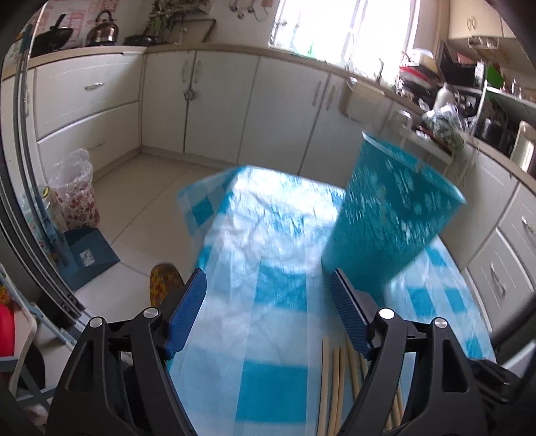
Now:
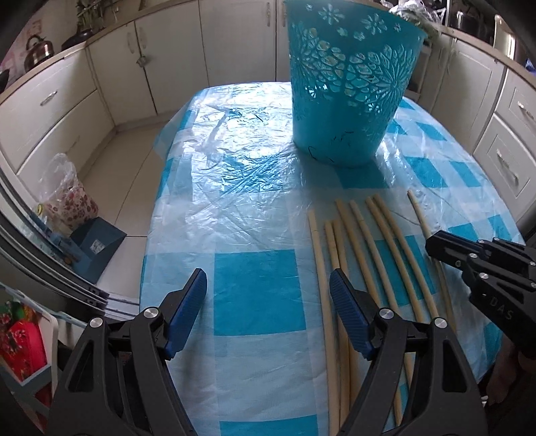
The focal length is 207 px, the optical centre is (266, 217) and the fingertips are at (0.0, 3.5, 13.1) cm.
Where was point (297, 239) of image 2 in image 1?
[311, 359]
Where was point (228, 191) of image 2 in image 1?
[261, 302]
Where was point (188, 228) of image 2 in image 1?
[222, 331]
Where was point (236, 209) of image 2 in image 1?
[266, 323]
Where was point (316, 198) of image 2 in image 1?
[331, 325]
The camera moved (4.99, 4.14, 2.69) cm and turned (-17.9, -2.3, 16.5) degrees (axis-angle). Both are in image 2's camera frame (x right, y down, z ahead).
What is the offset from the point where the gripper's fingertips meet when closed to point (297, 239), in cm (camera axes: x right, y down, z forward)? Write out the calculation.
Same point in image 1: (311, 359)
Lens distortion: too large to triangulate
Depth ≈ 14.6 cm
Right of the camera = (x - centre x) · depth / focal length = (297 - 266) · 14.6 / 207 = 2.2 cm
Down from the camera = (y - centre y) · depth / focal length = (239 - 217) · 14.6 / 207 = 1.6 cm
From the fingertips = (right, down, depth) - fingertips = (2.2, 1.6, 14.6) - (0.0, 3.5, 13.1) = (2.2, -1.9, 1.5) cm
Between the fingers? no
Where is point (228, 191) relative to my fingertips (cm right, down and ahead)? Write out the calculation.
Same point in image 1: (261, 302)
Lens distortion: small
Without the rotation = (261, 302) rotated by (17.9, 2.3, -16.5) degrees = (283, 231)
Disparity in x = 283 - 228 = 55 px
Pixels from centre = 283 - 266 = 17 px
Depth = (focal length · move right - pixels from centre · move ahead) / disparity = (207 · 4.99 - 17 · 2.69) / 55 = (1032.93 - 45.73) / 55 = 987.2 / 55 = 17.9 cm
Right of the camera ≈ -3.4 cm
Down from the camera ≈ -2.4 cm
From the fingertips = (right, down, depth) - fingertips = (-3.4, -2.4, 17.9) - (0.0, 3.5, 13.1) = (-3.4, -5.9, 4.8) cm
Between the fingers? no
